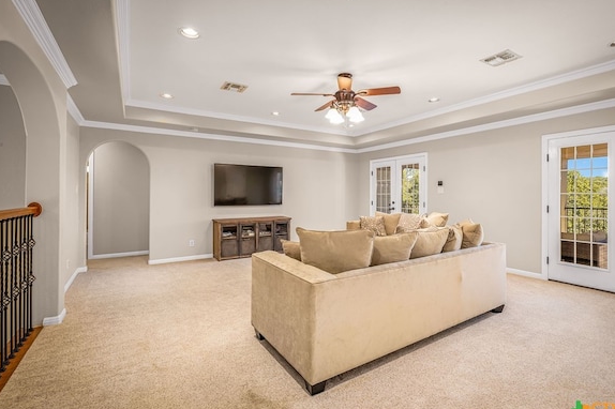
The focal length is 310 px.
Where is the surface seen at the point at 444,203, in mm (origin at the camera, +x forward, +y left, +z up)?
(5720, -2547, 12)

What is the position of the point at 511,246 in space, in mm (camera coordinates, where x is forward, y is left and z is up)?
(4723, -3165, -654)

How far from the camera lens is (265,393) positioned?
1.96m

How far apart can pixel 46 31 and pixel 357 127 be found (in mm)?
5111

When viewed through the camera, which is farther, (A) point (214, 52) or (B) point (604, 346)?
(A) point (214, 52)

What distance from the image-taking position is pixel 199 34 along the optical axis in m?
2.83

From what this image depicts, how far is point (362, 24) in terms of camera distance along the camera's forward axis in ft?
8.47

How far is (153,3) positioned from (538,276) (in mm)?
5540

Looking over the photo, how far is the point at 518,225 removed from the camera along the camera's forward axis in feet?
15.2

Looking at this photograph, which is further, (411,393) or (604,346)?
(604,346)

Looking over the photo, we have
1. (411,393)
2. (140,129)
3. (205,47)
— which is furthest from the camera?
(140,129)

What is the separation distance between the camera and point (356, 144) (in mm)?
7082

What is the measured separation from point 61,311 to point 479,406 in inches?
142

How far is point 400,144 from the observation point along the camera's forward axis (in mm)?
6600

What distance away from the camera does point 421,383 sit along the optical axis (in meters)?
2.02

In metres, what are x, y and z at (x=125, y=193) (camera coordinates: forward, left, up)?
(6.42, 3.61, 0.23)

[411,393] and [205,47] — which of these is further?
[205,47]

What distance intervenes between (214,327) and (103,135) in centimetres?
399

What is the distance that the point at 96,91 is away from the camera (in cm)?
365

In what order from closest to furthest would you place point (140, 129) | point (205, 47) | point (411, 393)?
point (411, 393) → point (205, 47) → point (140, 129)

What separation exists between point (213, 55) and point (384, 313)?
2.92 meters

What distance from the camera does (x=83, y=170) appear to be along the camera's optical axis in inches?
200

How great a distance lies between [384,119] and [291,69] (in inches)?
109
